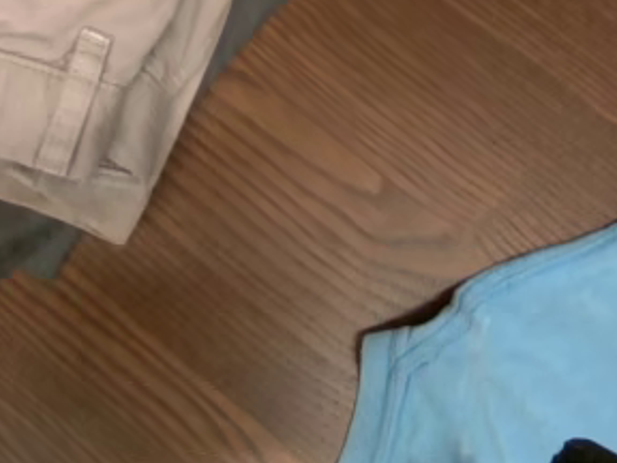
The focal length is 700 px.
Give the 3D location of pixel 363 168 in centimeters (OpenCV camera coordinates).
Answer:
(2.4, -2.9, 32.7)

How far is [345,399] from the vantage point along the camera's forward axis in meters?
0.315

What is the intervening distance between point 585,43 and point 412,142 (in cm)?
9.7

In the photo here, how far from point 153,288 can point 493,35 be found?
19.9cm

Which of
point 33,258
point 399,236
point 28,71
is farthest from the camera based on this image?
point 399,236

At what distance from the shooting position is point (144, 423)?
0.304 metres

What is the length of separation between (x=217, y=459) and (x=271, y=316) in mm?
67

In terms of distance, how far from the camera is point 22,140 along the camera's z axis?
24.9 centimetres

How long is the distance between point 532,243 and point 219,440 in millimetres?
167

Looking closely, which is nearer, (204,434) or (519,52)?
(204,434)

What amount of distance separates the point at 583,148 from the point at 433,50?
0.272 feet

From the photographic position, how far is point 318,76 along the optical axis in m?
0.330

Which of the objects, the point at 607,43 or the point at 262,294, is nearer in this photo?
the point at 262,294

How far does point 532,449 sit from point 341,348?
3.70 inches

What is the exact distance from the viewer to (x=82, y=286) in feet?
1.007

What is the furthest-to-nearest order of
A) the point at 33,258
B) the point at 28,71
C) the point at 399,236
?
1. the point at 399,236
2. the point at 33,258
3. the point at 28,71

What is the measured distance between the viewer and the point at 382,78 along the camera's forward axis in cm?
33.3

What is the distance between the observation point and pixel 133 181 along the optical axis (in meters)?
0.282

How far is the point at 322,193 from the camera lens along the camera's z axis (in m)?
0.324

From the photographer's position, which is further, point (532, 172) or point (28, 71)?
point (532, 172)

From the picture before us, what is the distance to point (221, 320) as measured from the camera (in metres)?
0.313

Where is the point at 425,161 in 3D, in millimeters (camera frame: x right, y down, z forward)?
(53, -32, 331)

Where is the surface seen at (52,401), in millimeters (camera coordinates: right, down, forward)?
(-114, 76, 300)
